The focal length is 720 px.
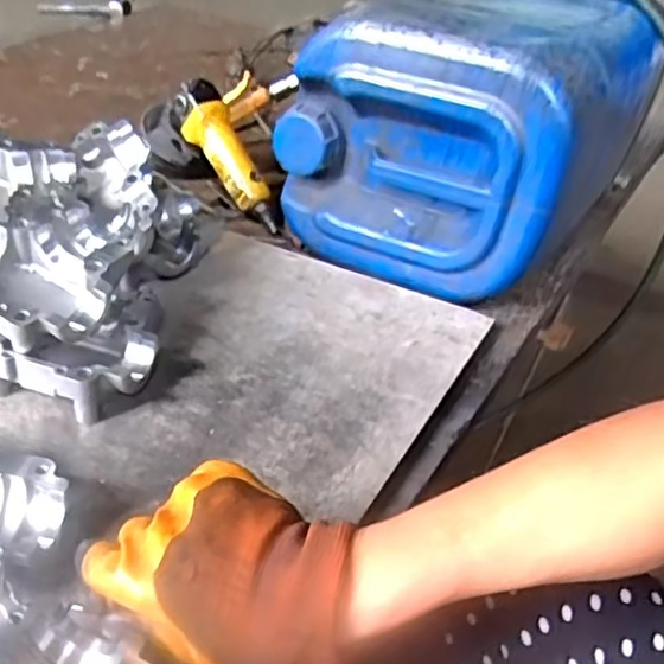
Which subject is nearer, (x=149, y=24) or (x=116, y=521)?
(x=116, y=521)

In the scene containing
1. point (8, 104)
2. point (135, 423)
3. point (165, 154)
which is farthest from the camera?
point (8, 104)

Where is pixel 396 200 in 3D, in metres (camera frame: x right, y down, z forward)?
(0.062, -0.129, 0.803)

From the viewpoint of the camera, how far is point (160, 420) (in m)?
0.55

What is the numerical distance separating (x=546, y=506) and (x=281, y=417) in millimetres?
269

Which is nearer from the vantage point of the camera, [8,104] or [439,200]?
[439,200]

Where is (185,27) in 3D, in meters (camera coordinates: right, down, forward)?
(-0.298, -0.583, 1.522)

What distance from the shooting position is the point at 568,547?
33.4cm

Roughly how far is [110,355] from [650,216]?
1771mm

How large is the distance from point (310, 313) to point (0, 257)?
287mm

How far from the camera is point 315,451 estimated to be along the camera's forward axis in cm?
53.9

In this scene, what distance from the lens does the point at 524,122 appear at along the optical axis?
0.68 meters

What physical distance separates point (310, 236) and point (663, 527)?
561mm

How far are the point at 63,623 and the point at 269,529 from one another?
0.12 metres

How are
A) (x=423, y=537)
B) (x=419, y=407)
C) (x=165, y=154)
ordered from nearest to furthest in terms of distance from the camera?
(x=423, y=537) → (x=419, y=407) → (x=165, y=154)

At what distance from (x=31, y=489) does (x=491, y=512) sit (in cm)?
26.8

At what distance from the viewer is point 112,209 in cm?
71.5

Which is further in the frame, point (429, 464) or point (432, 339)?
point (432, 339)

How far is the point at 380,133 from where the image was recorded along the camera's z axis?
77.5 cm

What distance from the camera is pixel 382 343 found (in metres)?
0.69

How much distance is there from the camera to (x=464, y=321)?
0.74 meters

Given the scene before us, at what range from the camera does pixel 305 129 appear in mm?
787

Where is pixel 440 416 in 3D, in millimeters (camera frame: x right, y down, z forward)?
(88, 73, 617)
